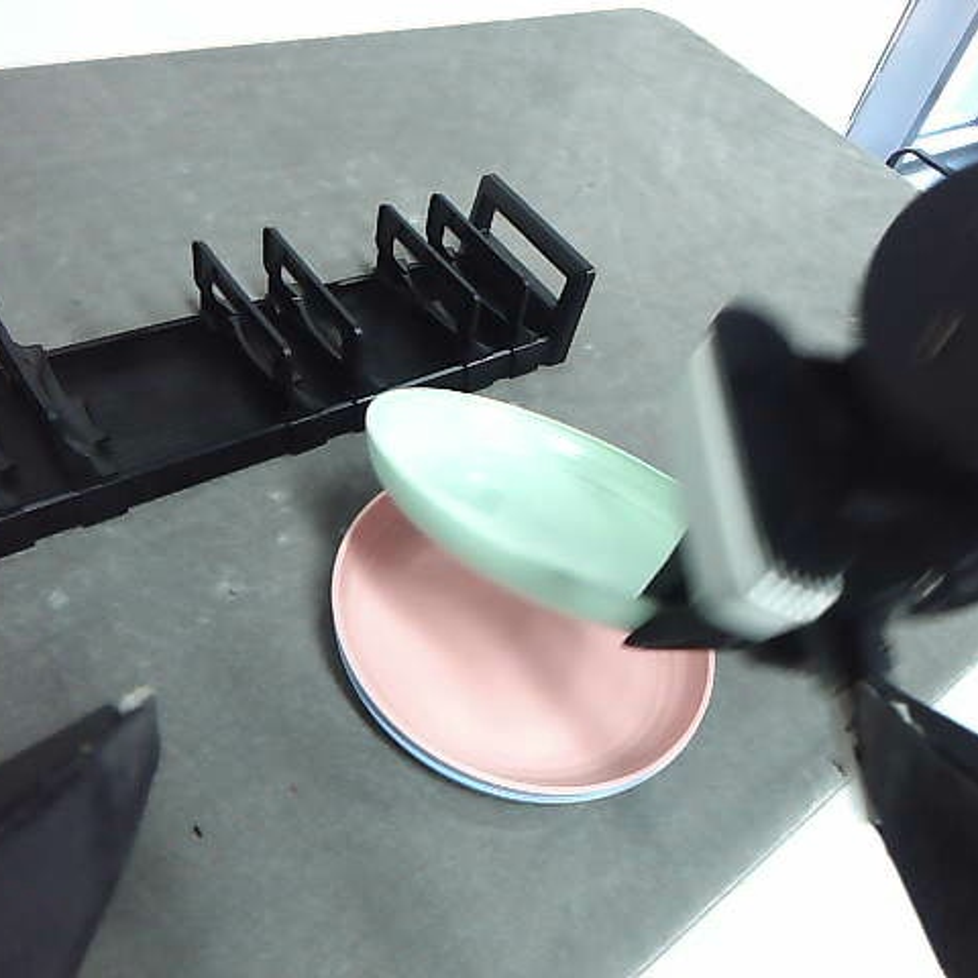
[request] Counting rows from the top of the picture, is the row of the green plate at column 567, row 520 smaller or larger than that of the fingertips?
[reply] Smaller.
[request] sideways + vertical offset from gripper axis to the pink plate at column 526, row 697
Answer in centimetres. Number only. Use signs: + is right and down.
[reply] (+0.8, +19.2)
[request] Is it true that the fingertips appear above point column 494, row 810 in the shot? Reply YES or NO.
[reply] YES.
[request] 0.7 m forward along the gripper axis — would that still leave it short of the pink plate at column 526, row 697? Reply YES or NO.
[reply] NO.
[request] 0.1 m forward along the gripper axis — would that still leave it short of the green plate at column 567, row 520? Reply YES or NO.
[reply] YES.
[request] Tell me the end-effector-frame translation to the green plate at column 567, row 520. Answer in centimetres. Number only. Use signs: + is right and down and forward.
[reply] (+2.6, +9.4, +29.5)
